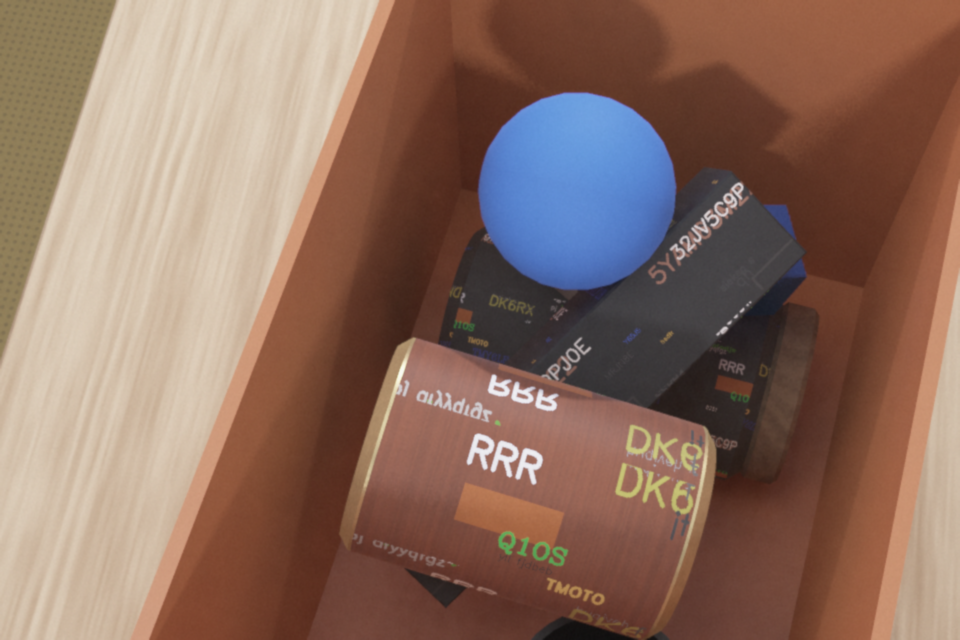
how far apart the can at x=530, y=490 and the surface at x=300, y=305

9.4 cm

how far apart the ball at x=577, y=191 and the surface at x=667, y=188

3.5 cm

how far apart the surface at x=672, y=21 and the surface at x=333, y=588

27.1 cm

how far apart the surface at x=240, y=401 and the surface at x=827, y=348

32.9 cm

